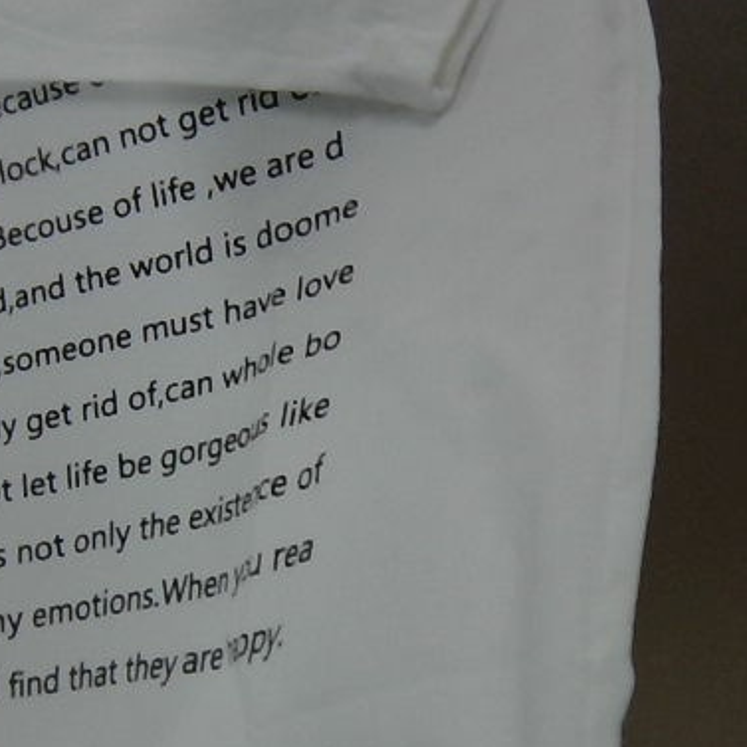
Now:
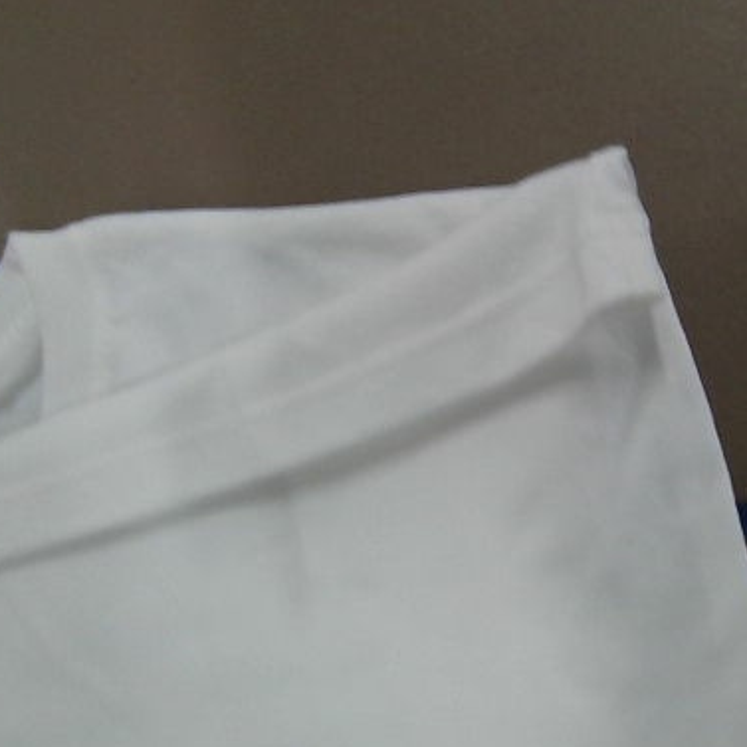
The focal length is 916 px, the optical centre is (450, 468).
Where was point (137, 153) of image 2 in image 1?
out of view
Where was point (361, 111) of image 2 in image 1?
out of view
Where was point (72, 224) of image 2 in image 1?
out of view
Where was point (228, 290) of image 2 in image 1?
out of view
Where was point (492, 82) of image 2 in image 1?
out of view
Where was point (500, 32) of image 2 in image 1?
out of view
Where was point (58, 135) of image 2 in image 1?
out of view
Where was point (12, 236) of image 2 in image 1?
out of view
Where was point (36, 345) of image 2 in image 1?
out of view
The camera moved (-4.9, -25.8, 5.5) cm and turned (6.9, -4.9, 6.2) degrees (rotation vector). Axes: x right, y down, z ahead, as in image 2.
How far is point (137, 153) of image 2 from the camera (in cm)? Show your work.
Match in image 1: out of view, so can't triangulate
Depth by eye: about 30.6 cm
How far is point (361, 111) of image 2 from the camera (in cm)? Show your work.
Match in image 1: out of view, so can't triangulate
Depth by eye: about 27.9 cm
